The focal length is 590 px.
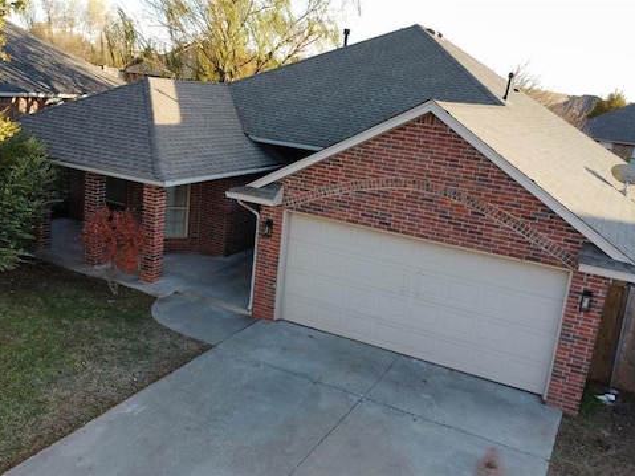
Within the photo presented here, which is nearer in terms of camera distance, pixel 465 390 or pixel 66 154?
pixel 465 390

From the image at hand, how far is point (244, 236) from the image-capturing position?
14697 mm

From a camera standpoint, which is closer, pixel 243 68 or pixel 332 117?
pixel 332 117

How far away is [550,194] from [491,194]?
0.79 metres

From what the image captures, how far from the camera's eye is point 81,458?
6.46 metres

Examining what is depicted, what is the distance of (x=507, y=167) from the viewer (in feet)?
26.8

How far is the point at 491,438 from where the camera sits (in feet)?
25.0

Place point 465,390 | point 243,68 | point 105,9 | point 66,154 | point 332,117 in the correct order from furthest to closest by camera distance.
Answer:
point 105,9, point 243,68, point 332,117, point 66,154, point 465,390

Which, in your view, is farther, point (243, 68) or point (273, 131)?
point (243, 68)

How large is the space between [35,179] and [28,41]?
1214 cm

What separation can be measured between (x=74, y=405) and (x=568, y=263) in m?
6.84

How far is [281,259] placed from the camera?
34.3ft

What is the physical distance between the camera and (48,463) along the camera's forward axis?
6.32 m

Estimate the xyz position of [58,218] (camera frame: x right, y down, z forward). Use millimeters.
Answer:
(-7143, -550, 16067)

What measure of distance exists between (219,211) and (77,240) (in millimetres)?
3463

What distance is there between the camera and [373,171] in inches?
366

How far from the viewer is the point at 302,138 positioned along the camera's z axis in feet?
45.6

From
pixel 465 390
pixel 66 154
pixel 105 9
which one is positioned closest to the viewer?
pixel 465 390

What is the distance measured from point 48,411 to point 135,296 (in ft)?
13.5

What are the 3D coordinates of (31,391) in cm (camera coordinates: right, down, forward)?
(-376, 202, 762)

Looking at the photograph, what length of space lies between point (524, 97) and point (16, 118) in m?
14.7

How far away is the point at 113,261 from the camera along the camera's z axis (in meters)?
11.1

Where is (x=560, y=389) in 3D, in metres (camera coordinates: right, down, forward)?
(3.48, 2.17, 8.48)
